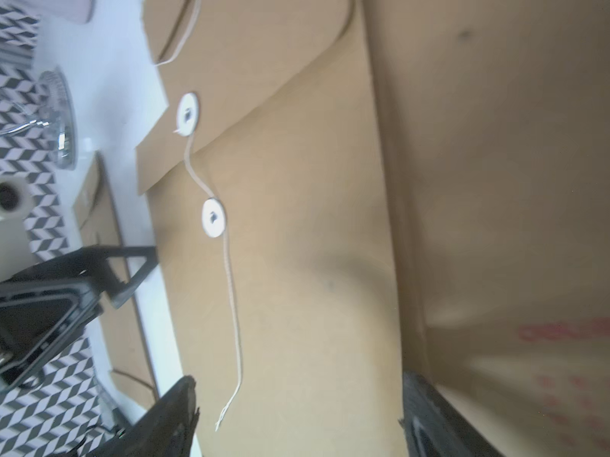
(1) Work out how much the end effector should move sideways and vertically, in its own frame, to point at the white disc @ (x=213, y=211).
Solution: 2.0 in left, 0.9 in up
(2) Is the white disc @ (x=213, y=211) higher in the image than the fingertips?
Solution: Yes
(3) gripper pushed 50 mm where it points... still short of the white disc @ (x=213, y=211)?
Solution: Yes
